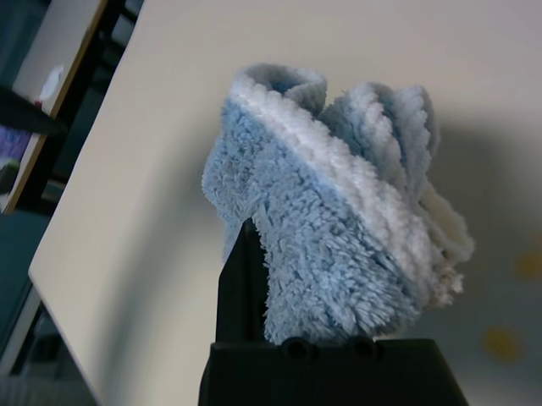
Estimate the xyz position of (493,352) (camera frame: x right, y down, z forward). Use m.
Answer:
(0.100, 0.066, 0.145)

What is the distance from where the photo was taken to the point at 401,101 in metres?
0.107

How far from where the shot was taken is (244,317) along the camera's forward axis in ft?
0.287

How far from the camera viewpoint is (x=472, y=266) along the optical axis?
0.525ft

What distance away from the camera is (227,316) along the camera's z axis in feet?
0.289

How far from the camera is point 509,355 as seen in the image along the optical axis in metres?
0.141

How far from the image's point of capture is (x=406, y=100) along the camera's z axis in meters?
0.106

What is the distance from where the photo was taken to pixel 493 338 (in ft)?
0.480

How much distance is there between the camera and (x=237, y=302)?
0.297 feet

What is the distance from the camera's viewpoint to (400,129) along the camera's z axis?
0.107 metres
